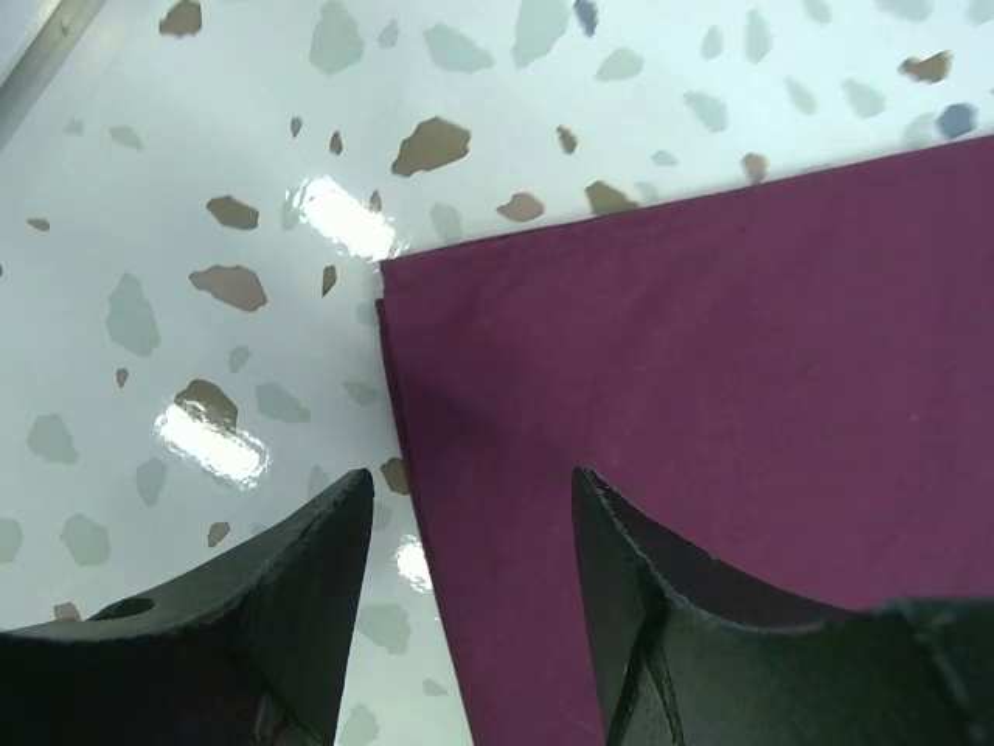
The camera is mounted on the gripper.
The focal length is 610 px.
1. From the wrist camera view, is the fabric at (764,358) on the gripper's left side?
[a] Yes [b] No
[b] No
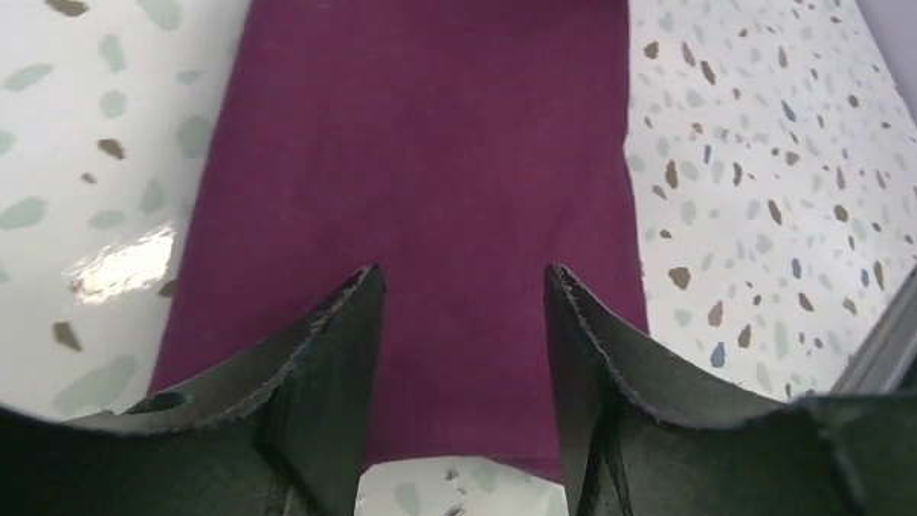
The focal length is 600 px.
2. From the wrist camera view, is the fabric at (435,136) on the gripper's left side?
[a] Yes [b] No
[a] Yes
